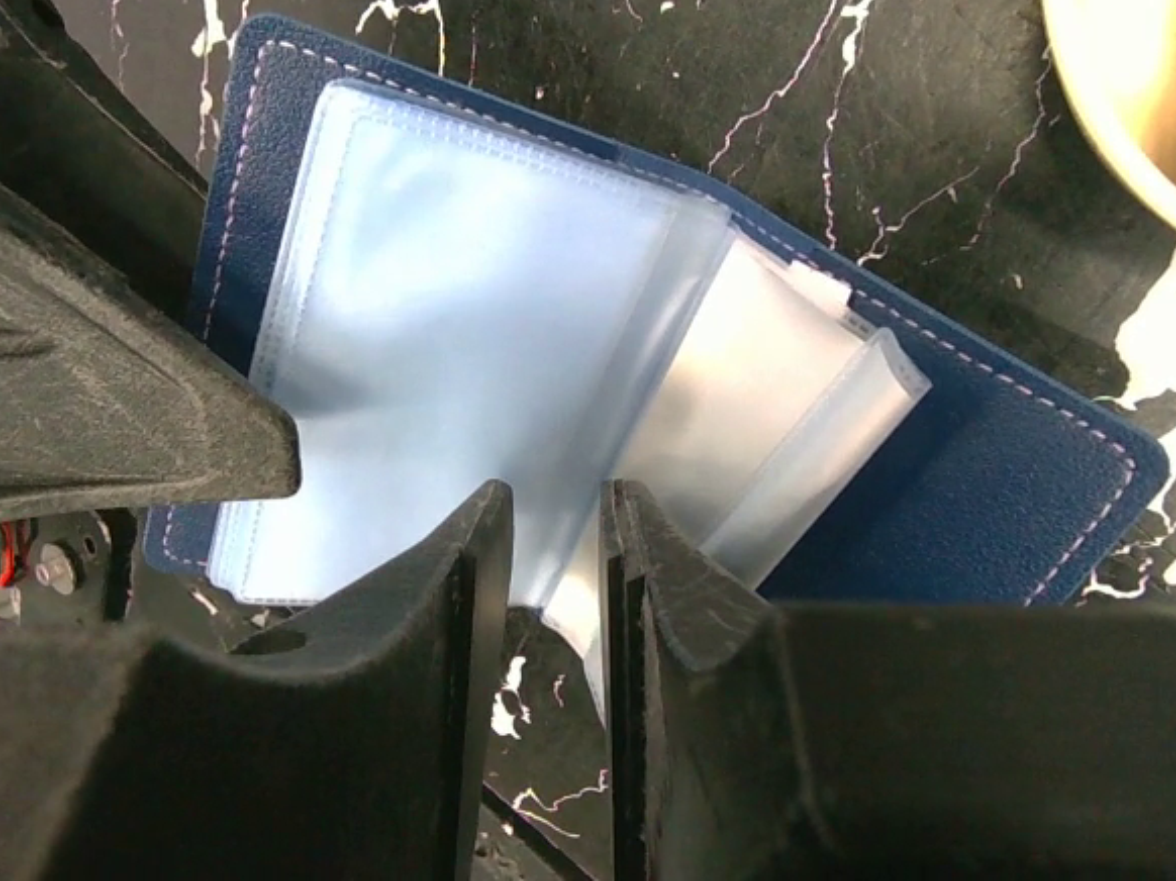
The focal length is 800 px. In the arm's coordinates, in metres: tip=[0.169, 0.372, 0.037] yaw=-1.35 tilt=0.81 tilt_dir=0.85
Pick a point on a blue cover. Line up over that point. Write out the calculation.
Blue cover: at (1001, 479)
Spot straight below the gripper: (554, 493)
Gap right in the image ≈ 0.073 m
Gap up in the image ≈ 0.011 m
Image right, in the arm's axes = (cos(yaw), sin(yaw)) = (cos(-1.35), sin(-1.35)) = (0.219, -0.976)
Image up, in the arm's axes = (-sin(yaw), cos(yaw)) = (0.976, 0.219)
Move = gap right × image right + gap up × image up = 0.073 × (0.219, -0.976) + 0.011 × (0.976, 0.219) = (0.027, -0.069) m
Target = tip + move = (0.169, 0.372) + (0.027, -0.069) = (0.196, 0.303) m
Length of the move = √(0.027² + (-0.069)²) = 0.074 m
Lined up already (within 0.02 m)? 0.074 ≥ 0.02, so no
